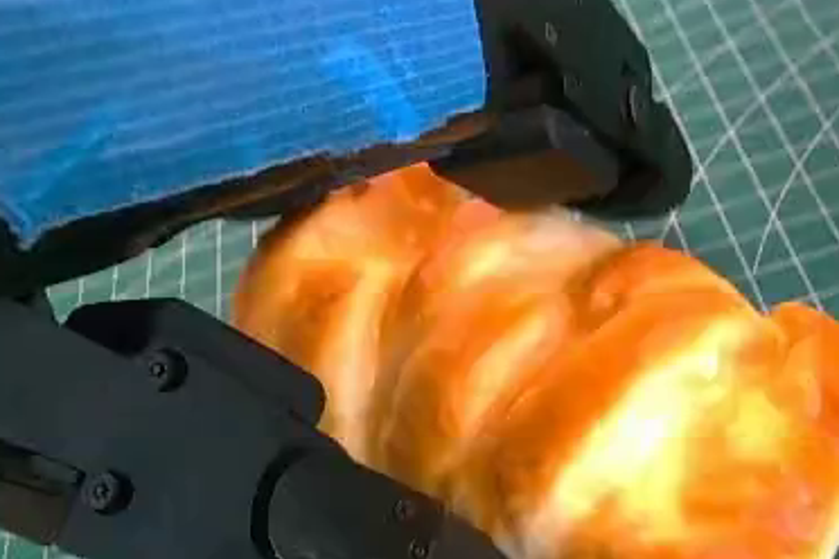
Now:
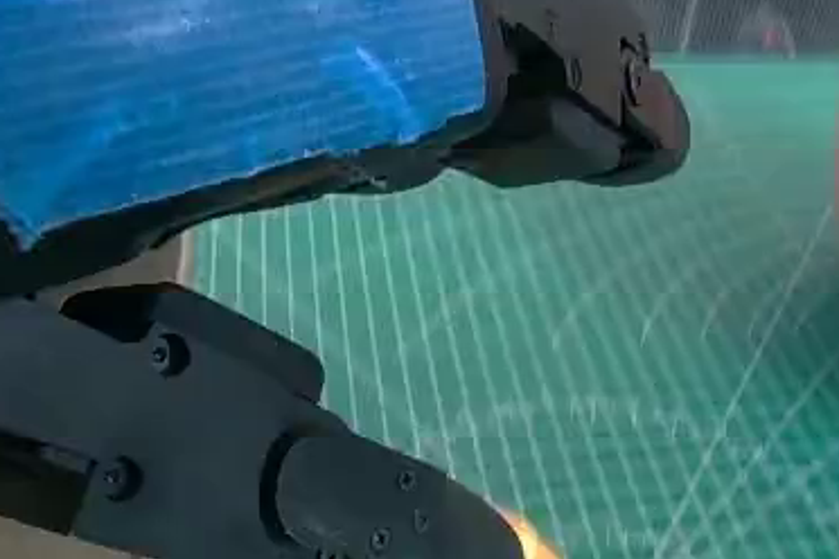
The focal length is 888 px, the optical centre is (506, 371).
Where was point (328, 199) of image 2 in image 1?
hidden
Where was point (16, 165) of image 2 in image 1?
on the gripper
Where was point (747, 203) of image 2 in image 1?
out of view
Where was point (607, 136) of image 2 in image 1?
on the gripper
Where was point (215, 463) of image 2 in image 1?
on the gripper
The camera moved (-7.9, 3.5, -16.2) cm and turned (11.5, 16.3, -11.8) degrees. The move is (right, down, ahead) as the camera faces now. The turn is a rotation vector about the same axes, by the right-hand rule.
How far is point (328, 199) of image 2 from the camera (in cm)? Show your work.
In image 1: hidden, so can't triangulate
Estimated depth ≈ 37.7 cm
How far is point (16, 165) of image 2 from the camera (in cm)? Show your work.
In image 1: it moves with the camera, so can't triangulate
Estimated depth ≈ 5.2 cm
